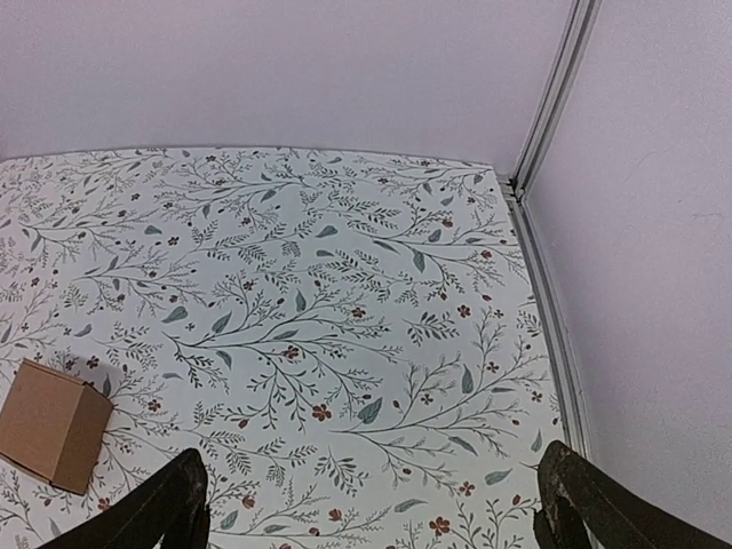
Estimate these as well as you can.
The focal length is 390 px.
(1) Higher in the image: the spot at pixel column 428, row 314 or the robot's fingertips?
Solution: the spot at pixel column 428, row 314
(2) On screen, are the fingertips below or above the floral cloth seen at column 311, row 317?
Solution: below
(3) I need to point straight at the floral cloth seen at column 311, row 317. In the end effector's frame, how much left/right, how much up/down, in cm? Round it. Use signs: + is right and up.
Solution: [-6, -14]
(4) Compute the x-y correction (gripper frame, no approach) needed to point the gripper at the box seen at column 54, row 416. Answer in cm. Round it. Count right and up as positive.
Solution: [-30, -15]
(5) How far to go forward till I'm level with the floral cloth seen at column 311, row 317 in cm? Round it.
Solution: 32
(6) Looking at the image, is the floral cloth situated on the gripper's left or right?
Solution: left
